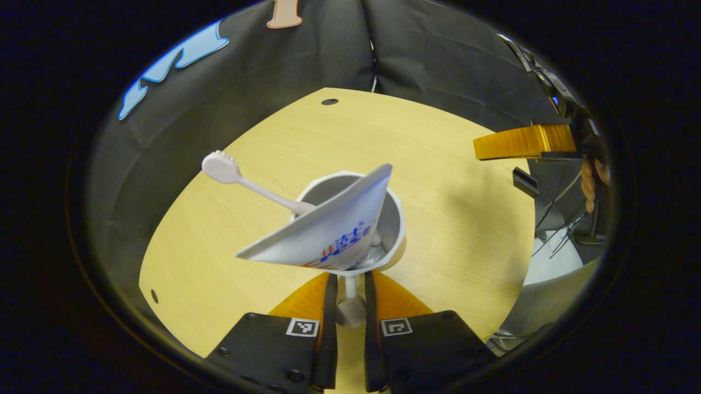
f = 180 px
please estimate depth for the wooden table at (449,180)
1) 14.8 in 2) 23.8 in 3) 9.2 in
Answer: 3) 9.2 in
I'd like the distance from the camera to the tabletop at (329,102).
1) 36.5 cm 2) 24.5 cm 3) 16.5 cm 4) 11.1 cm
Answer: 1) 36.5 cm
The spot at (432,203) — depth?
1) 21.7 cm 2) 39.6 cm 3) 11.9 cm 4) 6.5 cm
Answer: 1) 21.7 cm
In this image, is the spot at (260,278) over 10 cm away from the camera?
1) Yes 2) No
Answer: 1) Yes
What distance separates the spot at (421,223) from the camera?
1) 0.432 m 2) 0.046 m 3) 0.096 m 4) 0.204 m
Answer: 4) 0.204 m
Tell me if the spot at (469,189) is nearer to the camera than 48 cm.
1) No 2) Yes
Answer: 2) Yes
